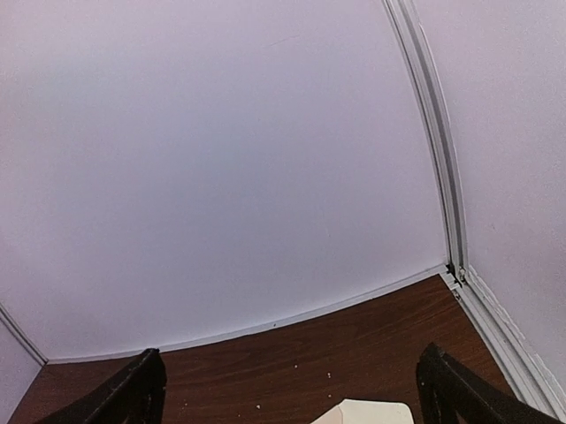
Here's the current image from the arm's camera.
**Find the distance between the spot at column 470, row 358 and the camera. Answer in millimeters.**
303

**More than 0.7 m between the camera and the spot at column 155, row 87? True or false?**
false

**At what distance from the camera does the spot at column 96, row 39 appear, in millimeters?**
356

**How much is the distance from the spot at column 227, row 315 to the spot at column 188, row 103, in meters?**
0.385

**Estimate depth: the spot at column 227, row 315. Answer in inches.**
21.4

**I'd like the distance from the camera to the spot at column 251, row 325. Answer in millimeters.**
549

